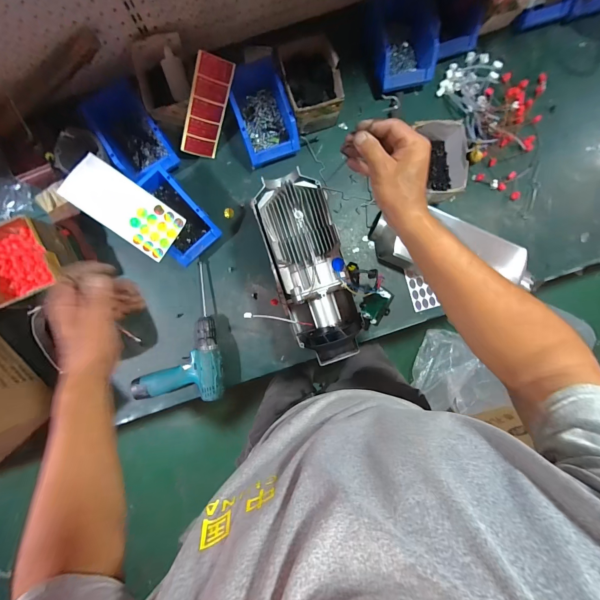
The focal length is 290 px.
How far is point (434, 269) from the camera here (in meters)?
0.364

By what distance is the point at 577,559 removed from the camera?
5.83 inches

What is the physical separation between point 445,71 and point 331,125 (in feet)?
1.034

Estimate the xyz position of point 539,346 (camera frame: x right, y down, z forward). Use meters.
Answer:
(0.251, 0.048, 0.310)

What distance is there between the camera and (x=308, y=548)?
6.93 inches

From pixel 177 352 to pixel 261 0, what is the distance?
77.0cm

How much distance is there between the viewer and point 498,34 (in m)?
0.715

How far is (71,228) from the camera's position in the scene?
2.200 feet

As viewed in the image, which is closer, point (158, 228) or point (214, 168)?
point (158, 228)

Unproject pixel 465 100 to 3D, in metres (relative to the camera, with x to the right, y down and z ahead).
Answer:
(0.387, -0.467, 0.693)

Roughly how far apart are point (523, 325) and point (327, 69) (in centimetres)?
63.1

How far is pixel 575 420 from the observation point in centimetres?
23.0

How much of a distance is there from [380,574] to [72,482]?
332mm

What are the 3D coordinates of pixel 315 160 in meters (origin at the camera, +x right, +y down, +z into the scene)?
(0.036, -0.329, 0.698)

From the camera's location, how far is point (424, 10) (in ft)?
2.171

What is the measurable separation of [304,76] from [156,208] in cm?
41.8

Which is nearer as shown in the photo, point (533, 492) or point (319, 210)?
point (533, 492)

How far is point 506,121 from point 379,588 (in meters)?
0.887

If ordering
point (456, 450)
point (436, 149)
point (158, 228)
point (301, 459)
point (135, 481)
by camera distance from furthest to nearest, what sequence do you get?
point (135, 481)
point (436, 149)
point (158, 228)
point (301, 459)
point (456, 450)

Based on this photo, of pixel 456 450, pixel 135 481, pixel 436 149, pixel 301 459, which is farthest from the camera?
pixel 135 481

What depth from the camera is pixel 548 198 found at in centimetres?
72.2

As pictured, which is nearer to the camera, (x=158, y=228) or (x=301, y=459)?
(x=301, y=459)

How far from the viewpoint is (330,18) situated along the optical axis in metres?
0.672
